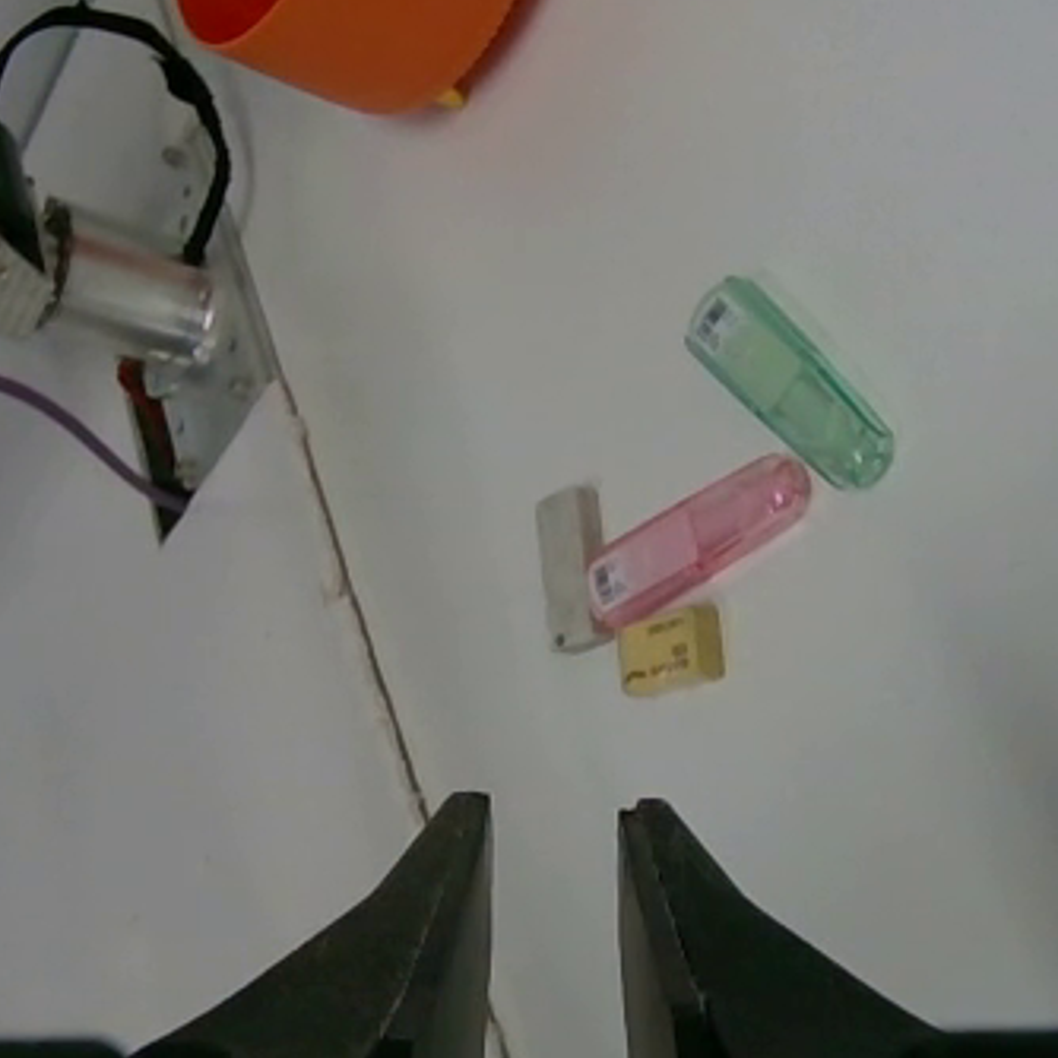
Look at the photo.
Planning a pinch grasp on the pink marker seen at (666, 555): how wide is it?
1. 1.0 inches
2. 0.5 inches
1
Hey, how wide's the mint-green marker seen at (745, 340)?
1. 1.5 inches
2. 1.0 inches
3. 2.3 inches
2
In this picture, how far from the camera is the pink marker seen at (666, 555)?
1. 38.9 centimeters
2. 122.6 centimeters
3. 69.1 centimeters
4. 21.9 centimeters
1
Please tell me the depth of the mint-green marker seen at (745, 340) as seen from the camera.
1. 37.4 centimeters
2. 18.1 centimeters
1
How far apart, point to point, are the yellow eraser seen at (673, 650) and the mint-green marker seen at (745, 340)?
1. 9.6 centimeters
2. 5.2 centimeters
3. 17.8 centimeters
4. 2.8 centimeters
1
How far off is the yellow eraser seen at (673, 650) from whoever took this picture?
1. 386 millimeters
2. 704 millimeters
1
